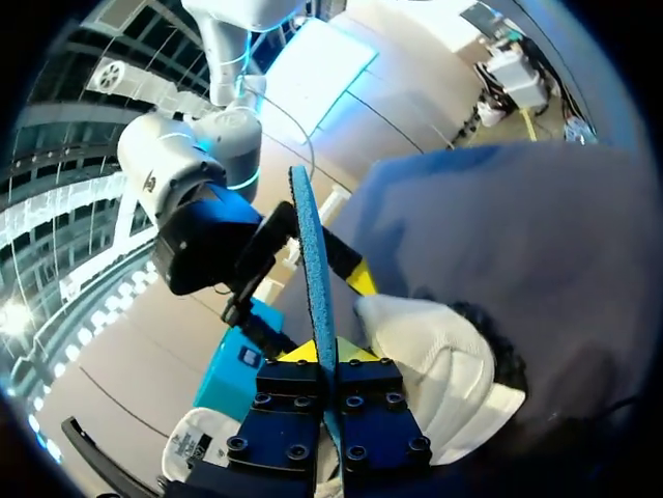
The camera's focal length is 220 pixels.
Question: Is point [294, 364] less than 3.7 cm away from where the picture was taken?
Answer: No

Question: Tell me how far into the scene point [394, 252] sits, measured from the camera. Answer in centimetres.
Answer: ~35 cm

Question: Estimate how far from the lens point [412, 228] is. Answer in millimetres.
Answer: ~339 mm

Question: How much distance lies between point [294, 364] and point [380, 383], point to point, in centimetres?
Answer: ~4 cm

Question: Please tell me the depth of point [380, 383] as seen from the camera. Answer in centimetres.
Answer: ~7 cm

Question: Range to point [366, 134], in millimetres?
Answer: ~1802 mm

